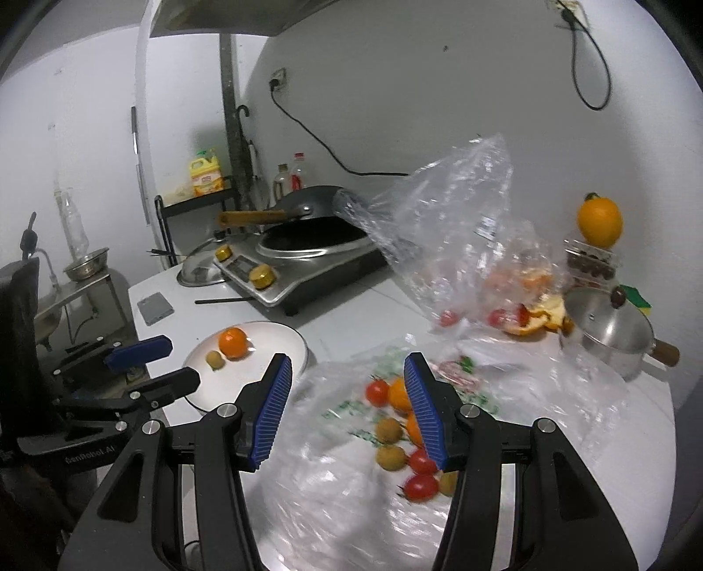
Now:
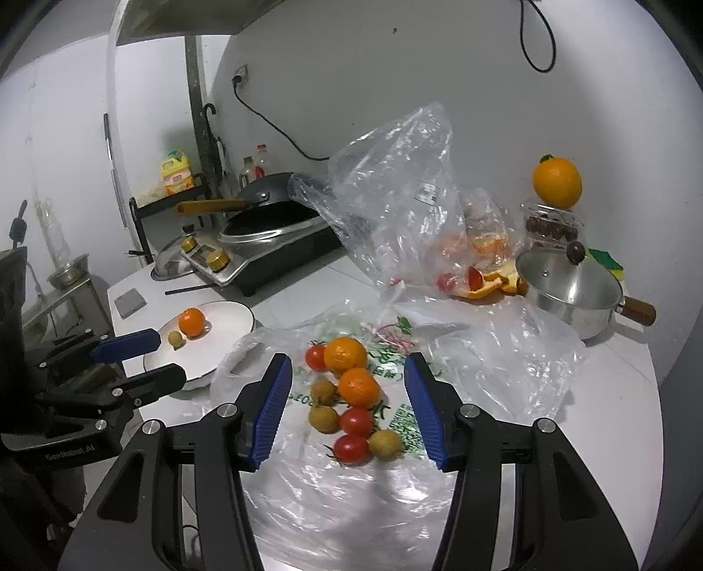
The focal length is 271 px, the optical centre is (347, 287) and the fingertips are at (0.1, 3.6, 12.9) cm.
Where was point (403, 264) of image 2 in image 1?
[458, 298]
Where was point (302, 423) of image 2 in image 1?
[368, 461]
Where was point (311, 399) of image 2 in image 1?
[375, 437]
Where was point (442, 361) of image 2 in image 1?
[503, 401]
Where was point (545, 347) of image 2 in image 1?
[596, 392]
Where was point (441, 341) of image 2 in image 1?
[504, 383]
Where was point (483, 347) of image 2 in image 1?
[541, 390]
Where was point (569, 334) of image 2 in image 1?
[615, 380]
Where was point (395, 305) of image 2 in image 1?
[458, 344]
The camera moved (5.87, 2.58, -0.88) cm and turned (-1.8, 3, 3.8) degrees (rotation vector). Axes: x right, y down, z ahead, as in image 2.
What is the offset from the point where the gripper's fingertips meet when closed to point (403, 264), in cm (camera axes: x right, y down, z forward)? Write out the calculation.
Match in image 1: (458, 298)
Lens distortion: too large to triangulate
Depth ≈ 37.2 cm
Right of the camera = (x - centre x) * depth / focal length = (403 - 347) * 37.2 / 271 = 7.7 cm
Down from the camera = (y - centre y) * depth / focal length = (264 - 287) * 37.2 / 271 = -3.2 cm
From the fingertips = (right, down, depth) - fingertips = (7.7, -3.2, 37.2) - (0.1, 3.6, 12.9) = (7.6, -6.8, 24.3) cm
Between the fingers? no
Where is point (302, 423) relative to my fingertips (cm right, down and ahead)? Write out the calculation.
Match in image 1: (368, 461)
Lens distortion: too large to triangulate
Depth ≈ 23.1 cm
Right of the camera ≈ -4.2 cm
Down from the camera ≈ 12.8 cm
From the fingertips = (right, down, depth) - fingertips = (-4.2, 12.8, 23.1) - (0.1, 3.6, 12.9) = (-4.3, 9.2, 10.2) cm
Between the fingers? no
